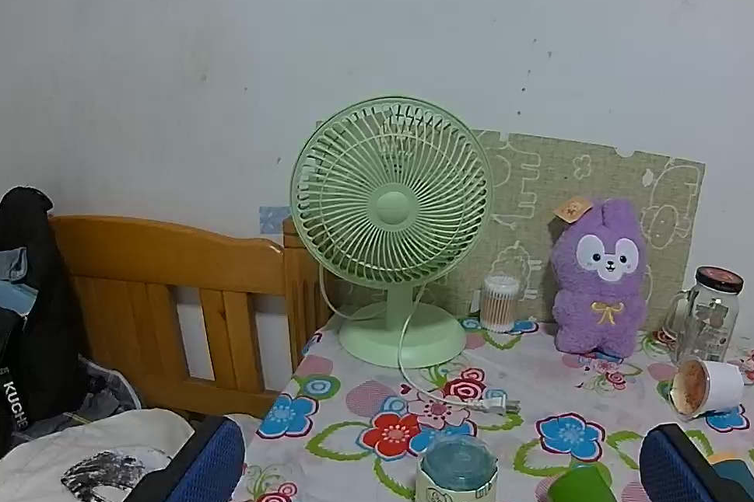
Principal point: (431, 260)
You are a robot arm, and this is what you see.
Taking the camera as the origin, where is the purple plush toy? Express it as x, y, z in m along x right, y down, z forward.
Answer: [0.222, -0.038, 0.633]
Give the green desk fan's coordinates in the camera frame, in m, with axes x right, y down, z forward.
Answer: [-0.046, -0.104, 0.480]
